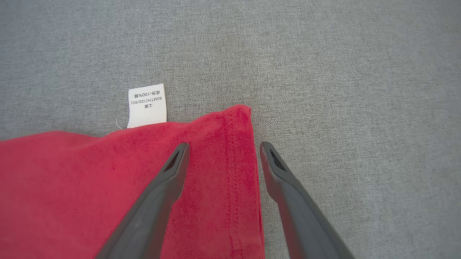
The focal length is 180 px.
**which way must the garment at (76, 176) travel sideways to end up centred in the photo?**
Right.

**Which direction must the care label be moved, horizontally, to be centred in the photograph?**
Right.

**Please state whether the garment at (76, 176) is down or up from the care label in the image frame.**
Down.

**Does the care label measure less than 5 centimetres in width?**
Yes.

